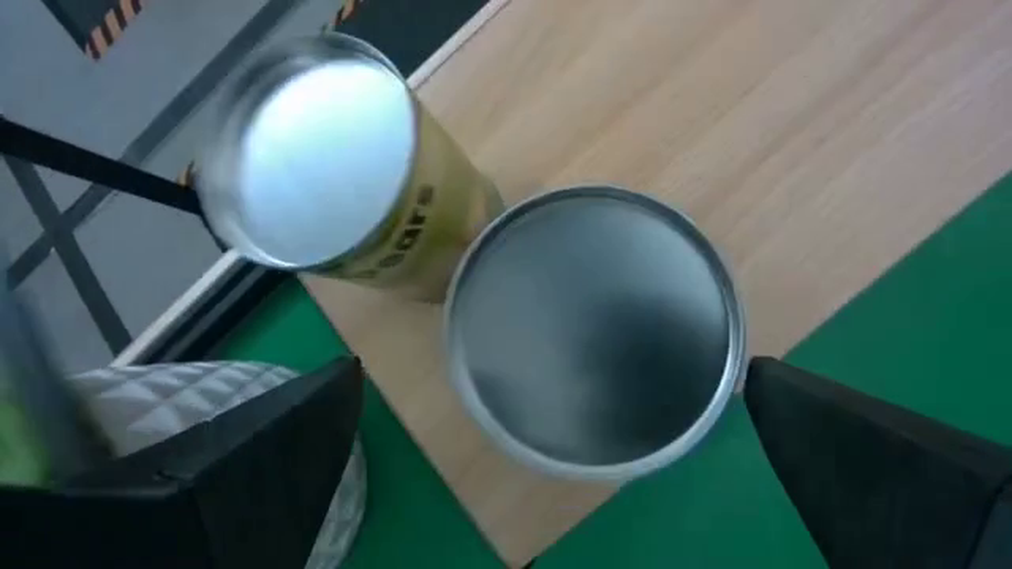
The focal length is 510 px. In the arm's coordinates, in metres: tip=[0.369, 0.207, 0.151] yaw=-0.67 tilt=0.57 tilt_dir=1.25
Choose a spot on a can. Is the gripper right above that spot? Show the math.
Can: at (345, 192)
Going straight down, the gripper lands at: (592, 382)
Gap right in the picture ~ -0.055 m
Gap up in the picture ~ 0.048 m
Picture right, in the arm's axes = (cos(yaw), sin(yaw)) = (cos(-0.67), sin(-0.67)) = (0.784, -0.621)
Picture up, in the arm's axes = (-sin(yaw), cos(yaw)) = (0.621, 0.784)
Move = gap right * picture right + gap up * picture up = -0.055 * (0.784, -0.621) + 0.048 * (0.621, 0.784) = (-0.013, 0.072) m
Target = tip + move = (0.369, 0.207) + (-0.013, 0.072) = (0.356, 0.279) m
Distance to move = sqrt((-0.013)**2 + 0.072**2) = 0.073 m
Lined up (within 0.02 m)? 0.073 >= 0.02, so no
